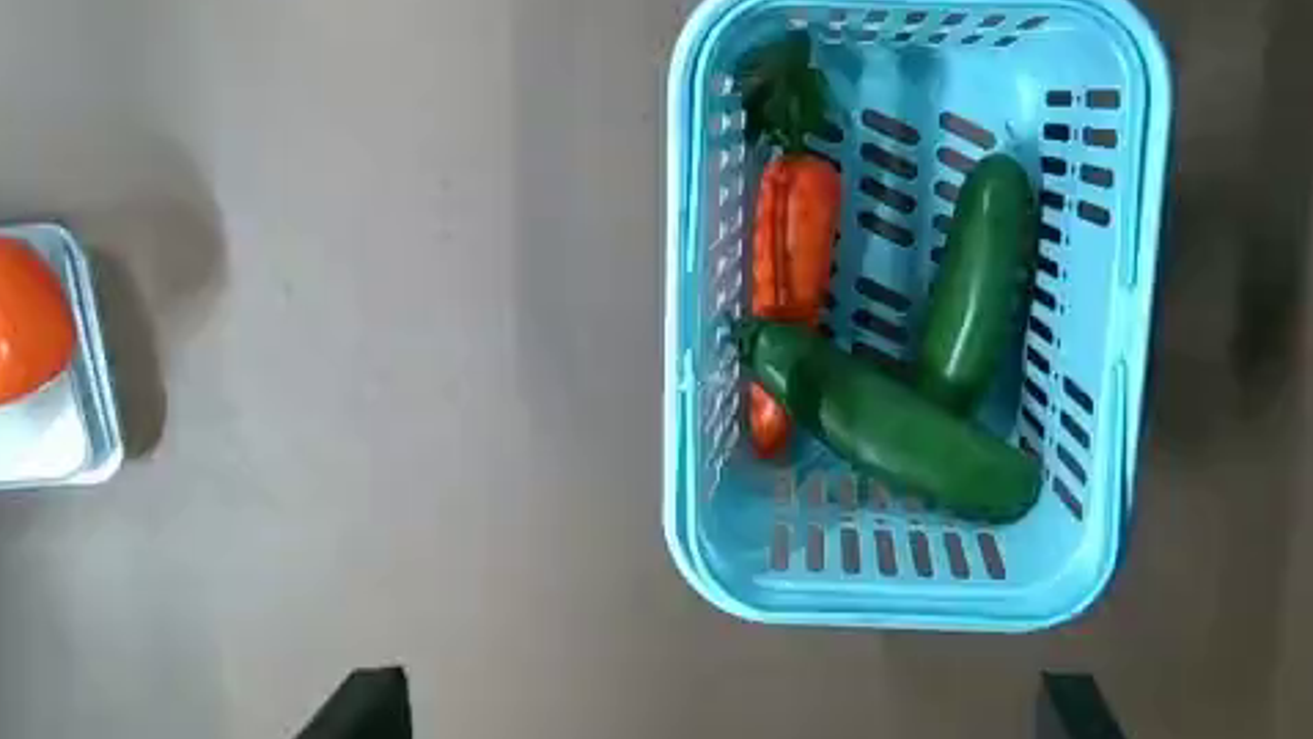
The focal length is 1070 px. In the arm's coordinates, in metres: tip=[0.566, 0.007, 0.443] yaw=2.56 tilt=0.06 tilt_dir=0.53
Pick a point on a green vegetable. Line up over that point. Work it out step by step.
Green vegetable: at (924, 449)
Going straight down, the gripper lands at: (796, 281)
Error right in the image ≈ 0.062 m
Error up in the image ≈ -0.079 m
Image right, in the arm's axes = (cos(yaw), sin(yaw)) = (cos(2.56), sin(2.56)) = (-0.836, 0.549)
Image up, in the arm's axes = (-sin(yaw), cos(yaw)) = (-0.549, -0.836)
Move = error right × image right + error up × image up = 0.062 × (-0.836, 0.549) + (-0.079) × (-0.549, -0.836) = (-0.008, 0.100) m
New position = tip + move = (0.566, 0.007) + (-0.008, 0.100) = (0.558, 0.107) m
Length of the move = √((-0.008)² + 0.100²) = 0.100 m
Lined up already (within 0.02 m)? 0.100 ≥ 0.02, so no
